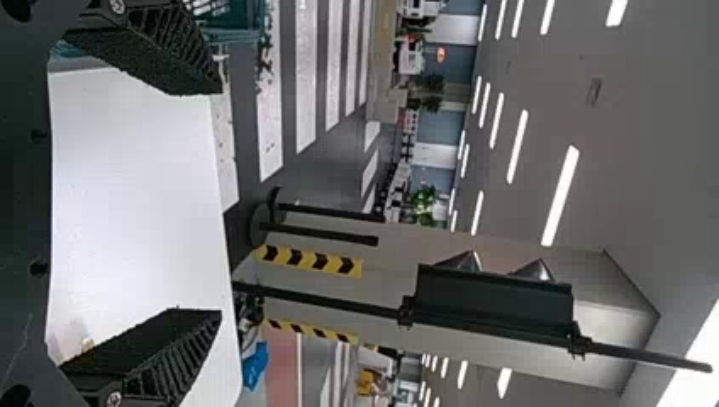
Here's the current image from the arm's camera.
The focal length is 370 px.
**Straight-line distance, the spot at pixel (x=167, y=290) to the spot at pixel (x=178, y=260)?
[a] 0.08 m [b] 0.05 m**
[b] 0.05 m

**what is distance of the spot at pixel (x=567, y=365) to the camera
[a] 2.55 m [b] 6.10 m [c] 9.45 m [d] 3.94 m**
[a] 2.55 m

**Depth of the spot at pixel (x=560, y=22) from the viewer?
[a] 3.11 m [b] 4.87 m**
[b] 4.87 m

**Please verify whether the lens is less than 0.3 m from the spot at pixel (x=167, y=290).
[a] Yes [b] No**
[b] No

